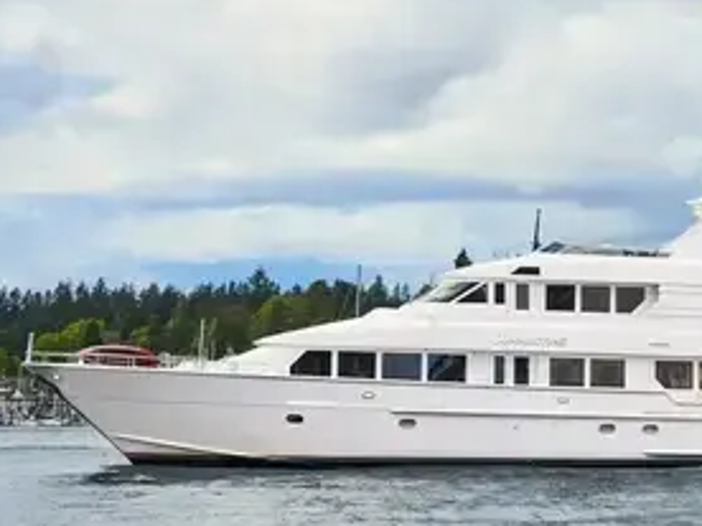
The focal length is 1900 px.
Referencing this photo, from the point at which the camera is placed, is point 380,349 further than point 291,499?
Yes

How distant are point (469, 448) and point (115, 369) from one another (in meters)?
10.9

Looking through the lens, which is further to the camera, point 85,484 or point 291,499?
point 85,484

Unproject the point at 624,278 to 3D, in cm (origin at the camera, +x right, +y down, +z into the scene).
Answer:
(860, 51, 5939)

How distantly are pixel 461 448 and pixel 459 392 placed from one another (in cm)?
173

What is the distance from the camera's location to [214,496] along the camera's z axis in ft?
161

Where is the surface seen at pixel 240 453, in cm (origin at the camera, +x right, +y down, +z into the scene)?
(-329, 572, 5796)

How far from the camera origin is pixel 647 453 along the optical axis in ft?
194

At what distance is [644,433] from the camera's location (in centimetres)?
5908

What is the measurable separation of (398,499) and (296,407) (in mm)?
9943

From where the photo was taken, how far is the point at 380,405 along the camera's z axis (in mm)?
57810

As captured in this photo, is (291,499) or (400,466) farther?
(400,466)

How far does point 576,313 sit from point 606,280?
145 cm

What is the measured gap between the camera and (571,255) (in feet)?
196

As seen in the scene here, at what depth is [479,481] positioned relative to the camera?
5400 centimetres

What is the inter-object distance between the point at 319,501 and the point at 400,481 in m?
6.53

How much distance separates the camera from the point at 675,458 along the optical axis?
59334 millimetres

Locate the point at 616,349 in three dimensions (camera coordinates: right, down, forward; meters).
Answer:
(8.24, 2.71, 58.68)

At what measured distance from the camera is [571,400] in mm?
58424

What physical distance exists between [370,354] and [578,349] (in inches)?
253

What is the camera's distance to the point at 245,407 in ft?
189
